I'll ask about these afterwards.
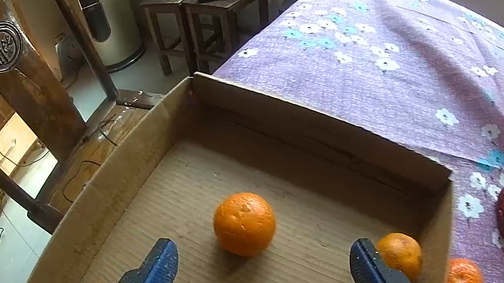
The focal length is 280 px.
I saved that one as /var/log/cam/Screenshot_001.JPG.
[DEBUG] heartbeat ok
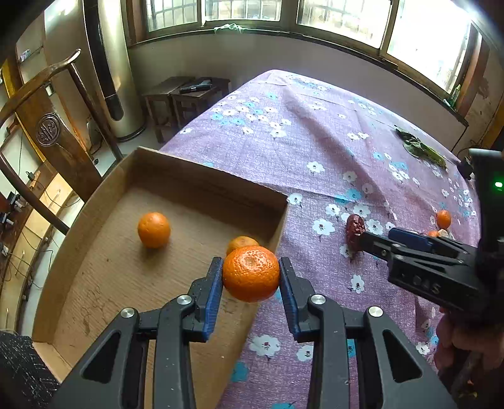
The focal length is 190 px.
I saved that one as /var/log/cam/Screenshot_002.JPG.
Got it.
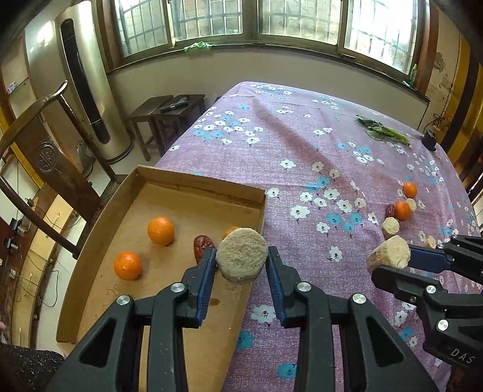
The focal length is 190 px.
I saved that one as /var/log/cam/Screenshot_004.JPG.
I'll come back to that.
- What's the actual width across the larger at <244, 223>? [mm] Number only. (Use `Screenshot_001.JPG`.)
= 34
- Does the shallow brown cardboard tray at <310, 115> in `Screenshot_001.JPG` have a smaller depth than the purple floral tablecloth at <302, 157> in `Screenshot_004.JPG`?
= Yep.
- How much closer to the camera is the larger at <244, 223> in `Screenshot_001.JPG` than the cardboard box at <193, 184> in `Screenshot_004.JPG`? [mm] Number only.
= 107
